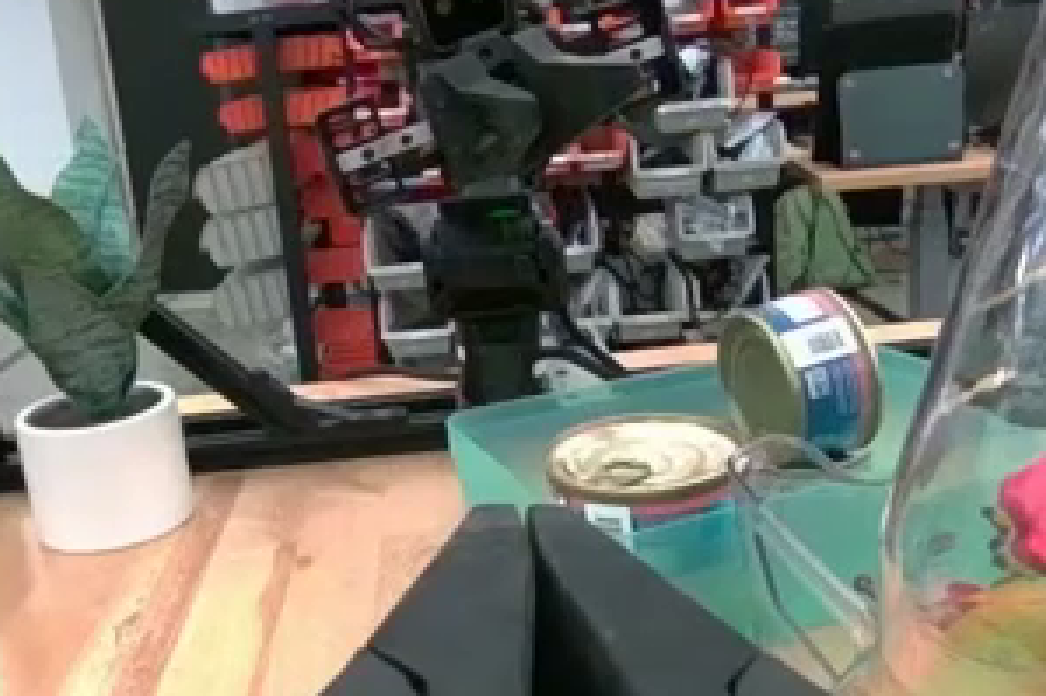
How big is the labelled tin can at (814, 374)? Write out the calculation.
Actual span ≈ 7.1 cm
Endpoints: (722, 374), (879, 374)
Apparent span = 879 − 722 = 157 px
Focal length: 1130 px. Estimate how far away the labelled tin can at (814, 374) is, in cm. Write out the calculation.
Distance from the camera = focal length × actual span ÷ apparent span = 1130 × 7.1 ÷ 157 = 51.1 cm
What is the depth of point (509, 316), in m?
0.71
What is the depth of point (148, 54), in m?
4.05
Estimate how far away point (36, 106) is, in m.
4.75
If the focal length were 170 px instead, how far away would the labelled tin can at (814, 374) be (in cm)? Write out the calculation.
Distance from the camera = focal length × actual span ÷ apparent span = 170 × 7.1 ÷ 157 = 7.7 cm
